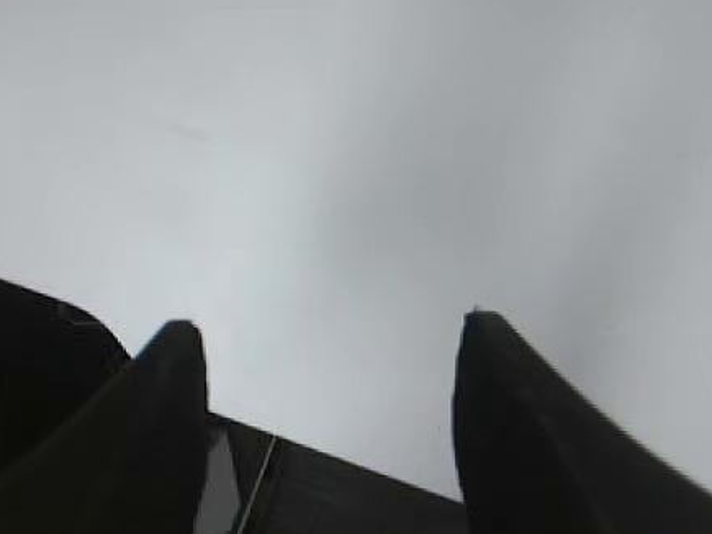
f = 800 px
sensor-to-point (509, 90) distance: 13.7 in.
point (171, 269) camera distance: 14.3 in.
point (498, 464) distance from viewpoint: 3.9 in.
